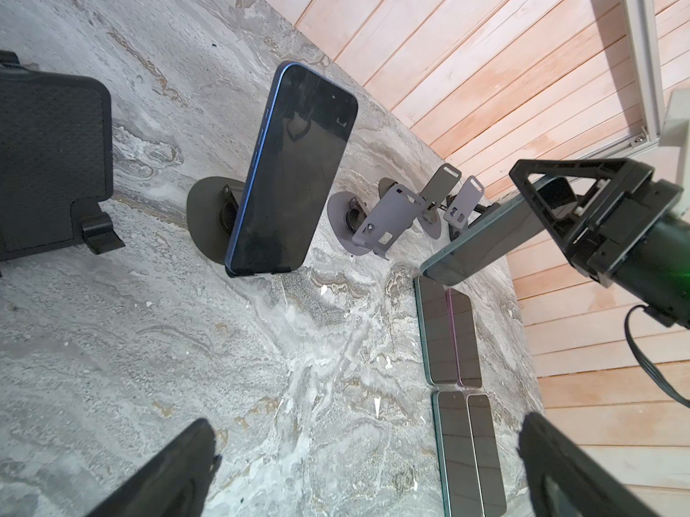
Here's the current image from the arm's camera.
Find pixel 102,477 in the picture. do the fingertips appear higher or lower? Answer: higher
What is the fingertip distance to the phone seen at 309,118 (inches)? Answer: 7.1 in
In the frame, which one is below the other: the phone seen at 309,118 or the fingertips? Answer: the fingertips
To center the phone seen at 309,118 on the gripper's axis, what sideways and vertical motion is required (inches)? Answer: left 1.5 in, then up 2.7 in
